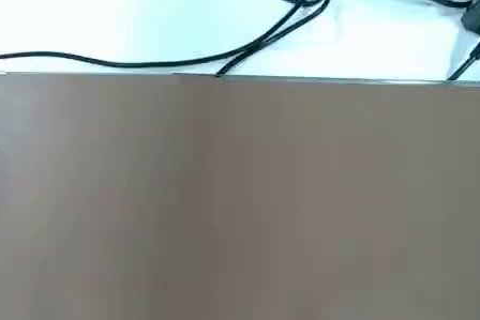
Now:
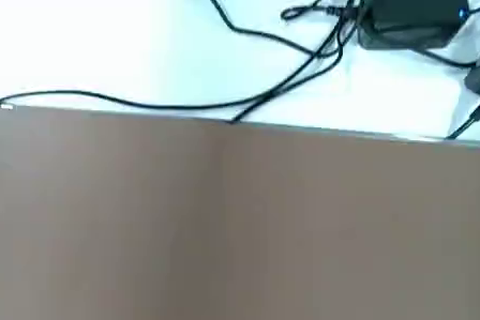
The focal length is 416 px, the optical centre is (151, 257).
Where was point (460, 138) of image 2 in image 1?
[460, 79]
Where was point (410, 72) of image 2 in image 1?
[402, 15]
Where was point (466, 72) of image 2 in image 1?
[462, 12]
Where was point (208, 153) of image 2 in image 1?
[192, 108]
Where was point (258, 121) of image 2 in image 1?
[245, 74]
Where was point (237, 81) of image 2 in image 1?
[219, 35]
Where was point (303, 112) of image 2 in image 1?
[291, 62]
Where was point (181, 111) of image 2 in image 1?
[161, 68]
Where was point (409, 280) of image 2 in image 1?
[418, 229]
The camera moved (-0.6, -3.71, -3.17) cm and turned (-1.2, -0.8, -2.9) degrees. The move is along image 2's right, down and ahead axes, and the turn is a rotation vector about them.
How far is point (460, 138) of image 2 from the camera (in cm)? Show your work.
Match in image 1: (460, 79)
Lens distortion: small
Without the rotation = (460, 79) rotated by (1.2, 0.8, 2.9) degrees = (481, 83)
Parallax in y = 83 - 138 = -55 px
Pixels from centre = 83 - 257 = -174 px
Depth = (focal length * move down - pixels from centre * move ahead) / parallax = (416 * (-3.71) - (-174) * (-3.17)) / (-55) = (-1543.36 - 551.58) / (-55) = -2094.94 / (-55) = 38.1 cm
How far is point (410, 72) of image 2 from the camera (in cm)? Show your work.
Match in image 1: (402, 15)
Lens distortion: small
Without the rotation = (402, 15) rotated by (1.2, 0.8, 2.9) degrees = (426, 14)
Parallax in y = 14 - 72 = -58 px
Pixels from centre = 14 - 257 = -243 px
Depth = (focal length * move down - pixels from centre * move ahead) / parallax = (416 * (-3.71) - (-243) * (-3.17)) / (-58) = (-1543.36 - 770.31) / (-58) = -2313.67 / (-58) = 39.9 cm
